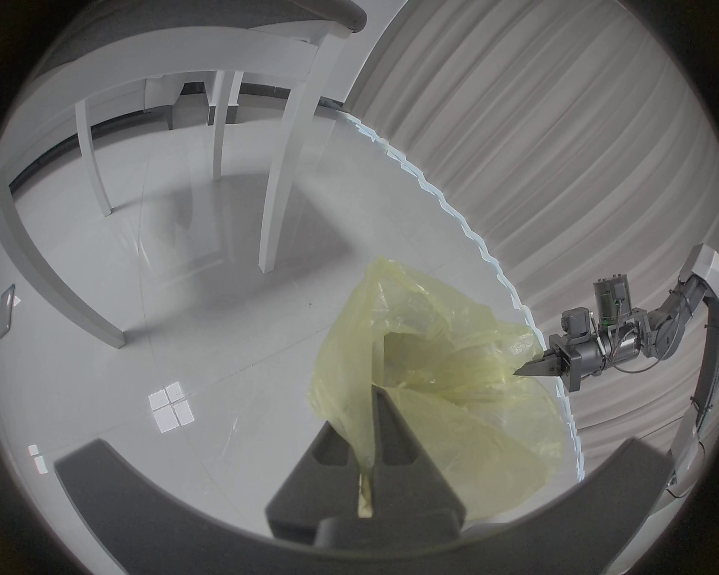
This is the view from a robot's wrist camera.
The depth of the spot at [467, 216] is 114.0 centimetres.
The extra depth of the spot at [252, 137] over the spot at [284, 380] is 32.5 centimetres.
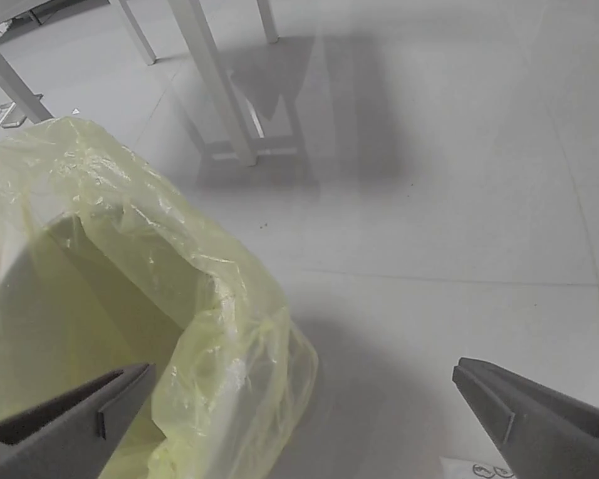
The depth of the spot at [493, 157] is 45.4 centimetres.
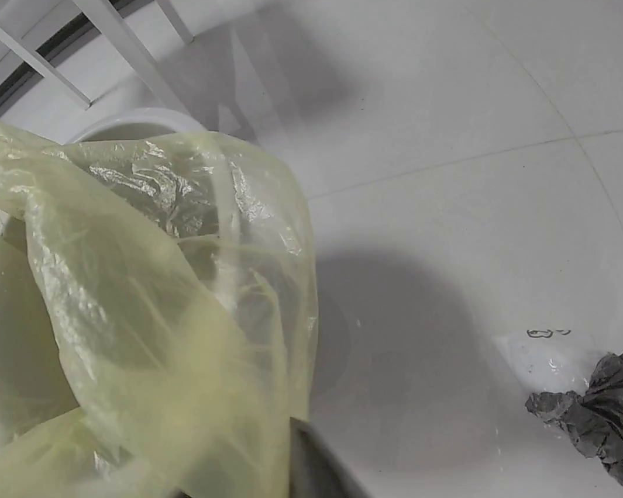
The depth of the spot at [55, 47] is 98.1 centimetres.
